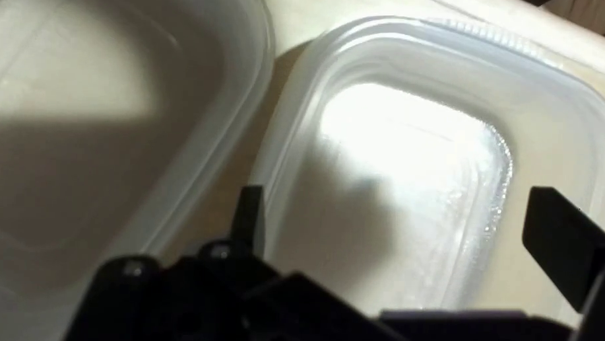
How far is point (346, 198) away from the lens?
0.891ft

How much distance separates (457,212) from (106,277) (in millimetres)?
218

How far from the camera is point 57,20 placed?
0.241 m

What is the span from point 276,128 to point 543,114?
0.150 meters

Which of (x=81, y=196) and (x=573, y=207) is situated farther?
(x=81, y=196)

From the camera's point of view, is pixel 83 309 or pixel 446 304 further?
pixel 446 304

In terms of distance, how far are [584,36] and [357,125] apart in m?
0.144

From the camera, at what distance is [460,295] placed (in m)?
0.285

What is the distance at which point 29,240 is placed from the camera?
9.86 inches

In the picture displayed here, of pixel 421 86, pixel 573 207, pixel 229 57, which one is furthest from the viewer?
pixel 421 86

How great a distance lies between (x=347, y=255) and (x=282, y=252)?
0.120 ft

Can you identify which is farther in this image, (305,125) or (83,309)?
(305,125)

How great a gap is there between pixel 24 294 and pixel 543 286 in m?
0.288

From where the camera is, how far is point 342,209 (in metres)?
0.272

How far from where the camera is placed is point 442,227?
28.0 cm

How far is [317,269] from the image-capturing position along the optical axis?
0.898 ft

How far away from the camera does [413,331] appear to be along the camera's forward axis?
0.302ft

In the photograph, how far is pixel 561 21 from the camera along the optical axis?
0.912 feet

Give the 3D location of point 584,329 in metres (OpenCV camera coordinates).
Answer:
(0.047, 0.027, 0.083)

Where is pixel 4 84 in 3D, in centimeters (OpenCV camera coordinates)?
(-15.0, -4.3, 24.2)

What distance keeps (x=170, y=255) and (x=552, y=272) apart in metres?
0.188

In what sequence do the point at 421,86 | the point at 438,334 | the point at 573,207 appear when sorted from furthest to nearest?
the point at 421,86 → the point at 573,207 → the point at 438,334

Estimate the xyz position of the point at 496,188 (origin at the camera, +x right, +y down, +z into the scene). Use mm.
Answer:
(112, 10, 281)
